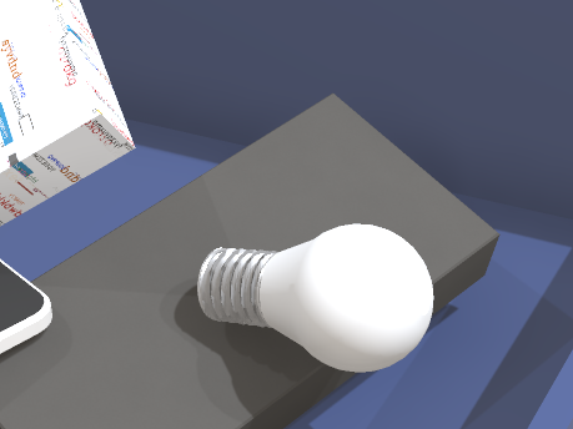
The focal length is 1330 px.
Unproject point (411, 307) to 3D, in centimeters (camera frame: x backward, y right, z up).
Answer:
(-40.8, 3.8, -2.8)

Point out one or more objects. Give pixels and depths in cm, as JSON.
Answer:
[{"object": "box", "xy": [0, 97], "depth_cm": 46.0}, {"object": "bulb", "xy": [327, 294], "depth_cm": 40.5}]

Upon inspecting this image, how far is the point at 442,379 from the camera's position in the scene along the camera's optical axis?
0.501 metres

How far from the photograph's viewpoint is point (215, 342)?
0.454 meters

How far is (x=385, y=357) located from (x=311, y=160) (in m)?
0.118

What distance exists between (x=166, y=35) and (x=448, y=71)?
14.6 cm

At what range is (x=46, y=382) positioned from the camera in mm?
438

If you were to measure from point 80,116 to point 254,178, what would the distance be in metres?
0.083

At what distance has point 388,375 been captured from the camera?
506mm

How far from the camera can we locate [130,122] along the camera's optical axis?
673 mm

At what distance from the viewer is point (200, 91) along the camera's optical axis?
25.02 inches

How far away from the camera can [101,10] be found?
0.637m

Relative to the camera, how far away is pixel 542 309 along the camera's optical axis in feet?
1.718

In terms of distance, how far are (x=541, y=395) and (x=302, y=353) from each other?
0.311 feet

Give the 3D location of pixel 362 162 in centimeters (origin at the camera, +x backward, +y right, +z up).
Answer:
(-51.0, 2.9, 2.0)
